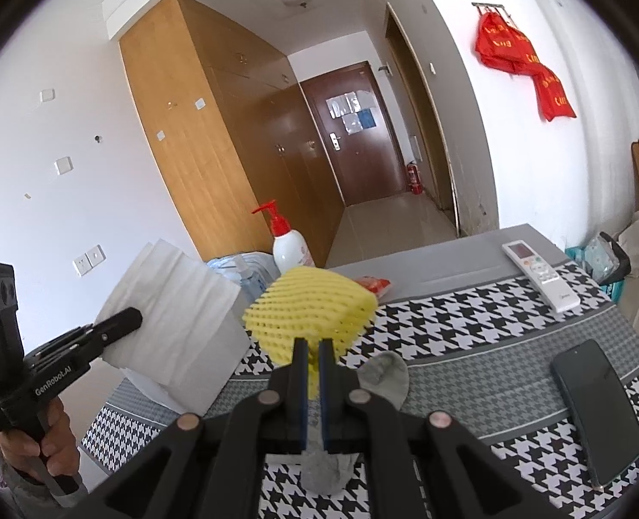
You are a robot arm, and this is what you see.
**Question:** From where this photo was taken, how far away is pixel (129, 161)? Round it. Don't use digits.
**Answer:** One hundred twenty-one centimetres.

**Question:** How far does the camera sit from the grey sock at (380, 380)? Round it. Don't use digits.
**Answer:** Twenty-six centimetres.

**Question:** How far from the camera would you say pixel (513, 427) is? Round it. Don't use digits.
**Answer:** Fifteen centimetres.

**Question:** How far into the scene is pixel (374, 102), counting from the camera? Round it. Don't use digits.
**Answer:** Three hundred fourteen centimetres.

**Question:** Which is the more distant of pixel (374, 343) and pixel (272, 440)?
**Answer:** Pixel (374, 343).

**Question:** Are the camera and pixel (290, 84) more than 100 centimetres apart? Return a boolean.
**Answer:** True

